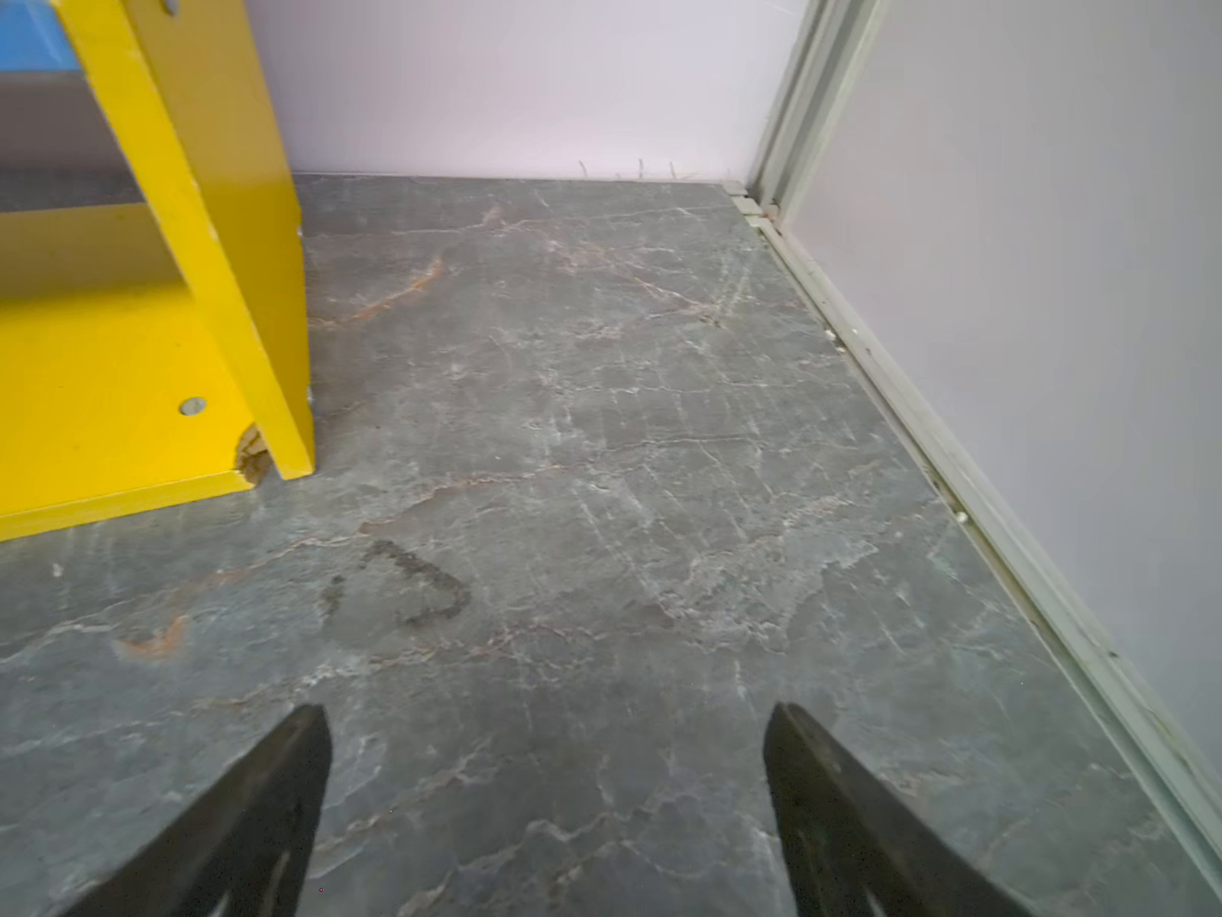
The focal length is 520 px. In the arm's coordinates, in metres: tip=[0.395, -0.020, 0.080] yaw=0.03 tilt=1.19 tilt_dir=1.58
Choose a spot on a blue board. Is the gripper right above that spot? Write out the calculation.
Blue board: pixel (0, 49)
Where the gripper would land: (525, 804)
Gap right in the picture ≈ -0.104 m
Gap up in the picture ≈ 0.091 m
Picture right, in the arm's axes = (cos(yaw), sin(yaw)) = (cos(0.03), sin(0.03)) = (1.000, 0.030)
Picture up, in the arm's axes = (-sin(yaw), cos(yaw)) = (-0.030, 1.000)
Move = gap right * picture right + gap up * picture up = -0.104 * (1.000, 0.030) + 0.091 * (-0.030, 1.000) = (-0.107, 0.088) m
New position = tip + move = (0.395, -0.020) + (-0.107, 0.088) = (0.288, 0.068) m
Distance to move = sqrt((-0.107)^2 + 0.088^2) = 0.139 m
Lined up (within 0.02 m)? 0.139 >= 0.02, so no
